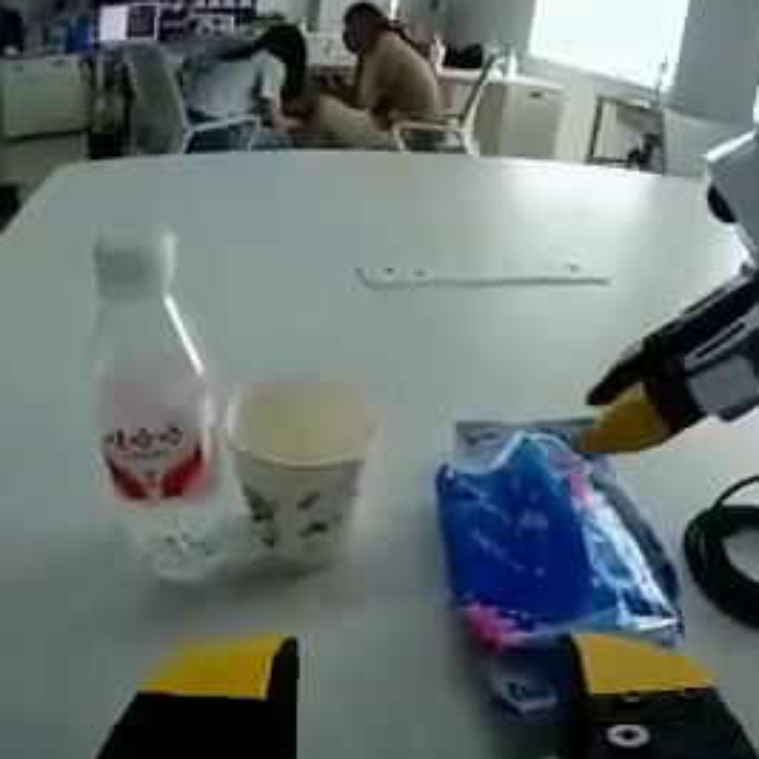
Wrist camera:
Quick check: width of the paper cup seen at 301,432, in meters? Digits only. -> 0.061
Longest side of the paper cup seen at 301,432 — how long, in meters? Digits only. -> 0.088
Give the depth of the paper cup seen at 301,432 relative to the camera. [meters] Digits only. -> 0.296
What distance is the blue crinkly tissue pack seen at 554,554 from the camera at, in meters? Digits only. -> 0.294
